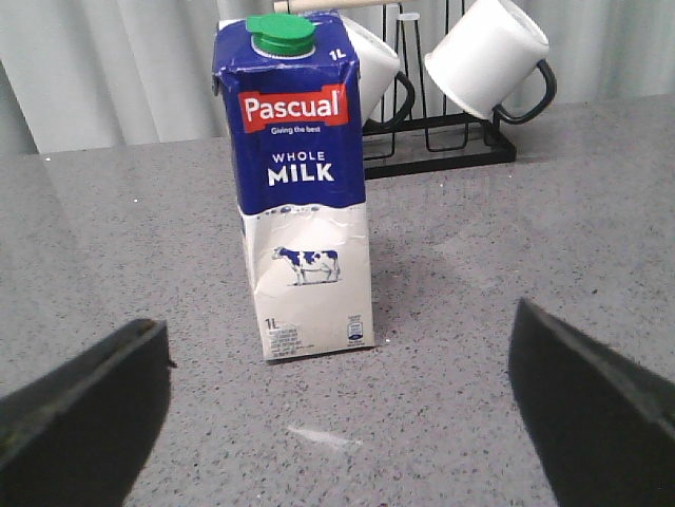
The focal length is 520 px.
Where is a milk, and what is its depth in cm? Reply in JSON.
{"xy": [291, 108], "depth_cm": 26.2}
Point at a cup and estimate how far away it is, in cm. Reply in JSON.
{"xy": [496, 47], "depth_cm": 47.7}
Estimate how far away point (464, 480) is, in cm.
26.6
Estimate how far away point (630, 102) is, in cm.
69.2
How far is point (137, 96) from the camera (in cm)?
69.7
